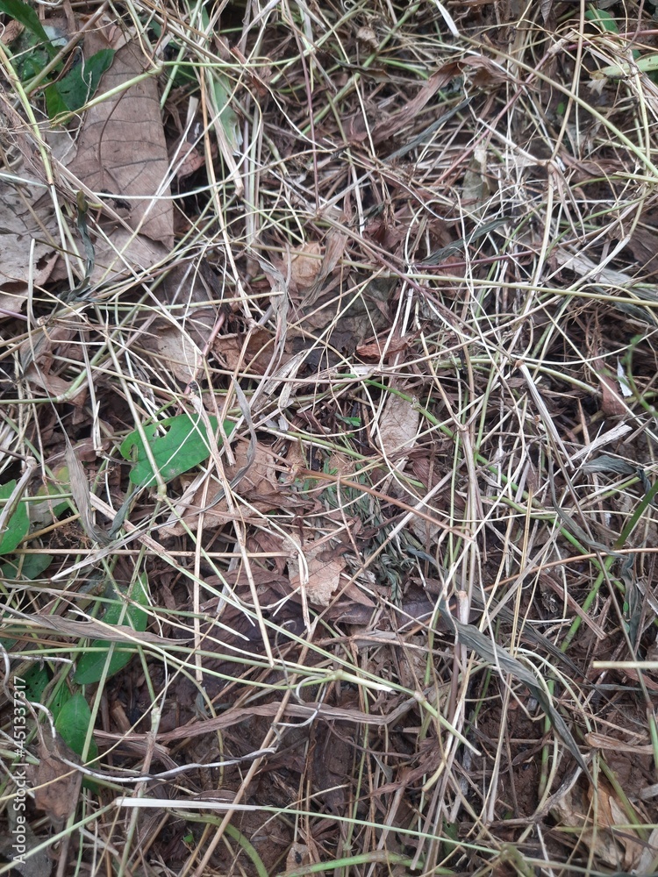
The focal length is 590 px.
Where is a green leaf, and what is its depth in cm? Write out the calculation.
Position in the image: (169, 447)
Edge pixels: (125, 459), (232, 423)
Apparent size = sqrt((232 - 125)^2 + (459 - 423)^2) = 113 px
Real size: about 5.4 cm
Depth = focal length * real size / apparent size = 590 * 5.4 / 113 = 28.2 cm
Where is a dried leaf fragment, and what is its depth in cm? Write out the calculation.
Position in the image: (56, 781)
Edge pixels: (53, 741), (60, 822)
Apparent size = sqrt((60 - 53)^2 + (822 - 741)^2) = 81 px
Real size: about 3.5 cm
Depth = focal length * real size / apparent size = 590 * 3.5 / 81 = 25.5 cm
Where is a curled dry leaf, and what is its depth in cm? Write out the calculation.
Position in the image: (246, 488)
Edge pixels: (162, 529), (275, 466)
Apparent size = sqrt((275 - 162)^2 + (529 - 466)^2) = 129 px
Real size: about 6.3 cm
Depth = focal length * real size / apparent size = 590 * 6.3 / 129 = 28.8 cm
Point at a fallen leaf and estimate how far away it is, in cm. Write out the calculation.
Position in the image: (125, 164)
Edge pixels: (108, 27), (132, 274)
Apparent size = sqrt((132 - 108)^2 + (274 - 27)^2) = 248 px
Real size: about 13.0 cm
Depth = focal length * real size / apparent size = 590 * 13.0 / 248 = 30.9 cm
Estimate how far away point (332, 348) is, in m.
0.31
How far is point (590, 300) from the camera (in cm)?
31.2
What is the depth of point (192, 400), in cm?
29.6
